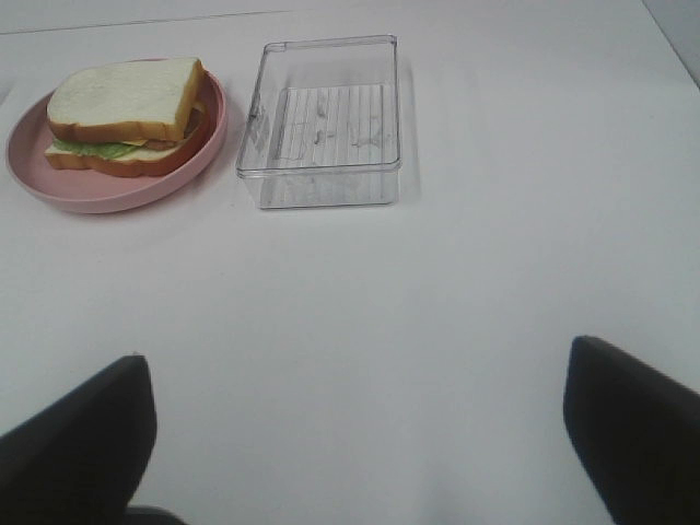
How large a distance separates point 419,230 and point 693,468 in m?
0.359

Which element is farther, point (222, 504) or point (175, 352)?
point (175, 352)

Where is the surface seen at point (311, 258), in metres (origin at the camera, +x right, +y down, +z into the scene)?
(-0.031, 0.012, 0.429)

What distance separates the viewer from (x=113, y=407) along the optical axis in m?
0.101

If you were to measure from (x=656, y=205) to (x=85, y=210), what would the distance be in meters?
0.462

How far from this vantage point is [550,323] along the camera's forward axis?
37.2 centimetres

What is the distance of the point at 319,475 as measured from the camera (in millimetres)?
324

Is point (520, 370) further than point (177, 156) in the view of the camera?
No

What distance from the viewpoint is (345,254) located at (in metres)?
0.429

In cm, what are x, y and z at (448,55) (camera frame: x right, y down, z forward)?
(10.4, -19.9, 58.3)

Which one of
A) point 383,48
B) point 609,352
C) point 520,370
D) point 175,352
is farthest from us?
point 383,48

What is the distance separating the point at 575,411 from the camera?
11.6cm

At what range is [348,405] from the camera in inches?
13.75

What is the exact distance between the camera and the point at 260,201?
46.3 cm

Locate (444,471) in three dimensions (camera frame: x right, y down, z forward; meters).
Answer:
(0.054, 0.132, 0.318)

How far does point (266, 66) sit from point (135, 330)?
0.288m

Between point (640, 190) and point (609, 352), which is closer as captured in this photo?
point (609, 352)

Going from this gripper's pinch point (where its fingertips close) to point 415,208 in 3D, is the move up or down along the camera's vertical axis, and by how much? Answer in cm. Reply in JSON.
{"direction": "up", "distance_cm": 6.0}

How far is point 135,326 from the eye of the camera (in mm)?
404

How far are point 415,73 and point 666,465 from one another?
525 millimetres

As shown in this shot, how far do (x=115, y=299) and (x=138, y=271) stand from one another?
0.028 m

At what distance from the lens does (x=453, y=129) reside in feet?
1.666

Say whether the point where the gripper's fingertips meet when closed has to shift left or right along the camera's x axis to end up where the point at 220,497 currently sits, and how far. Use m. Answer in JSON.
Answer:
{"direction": "left", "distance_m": 0.076}

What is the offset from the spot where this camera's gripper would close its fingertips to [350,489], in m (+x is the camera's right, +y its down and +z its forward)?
(0.000, 0.110, 0.197)

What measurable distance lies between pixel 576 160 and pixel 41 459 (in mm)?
465

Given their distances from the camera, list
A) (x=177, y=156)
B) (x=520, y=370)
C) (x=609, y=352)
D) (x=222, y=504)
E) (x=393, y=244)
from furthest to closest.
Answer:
(x=177, y=156) > (x=393, y=244) > (x=520, y=370) > (x=222, y=504) > (x=609, y=352)

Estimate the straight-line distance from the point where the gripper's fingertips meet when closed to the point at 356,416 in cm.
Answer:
23.7
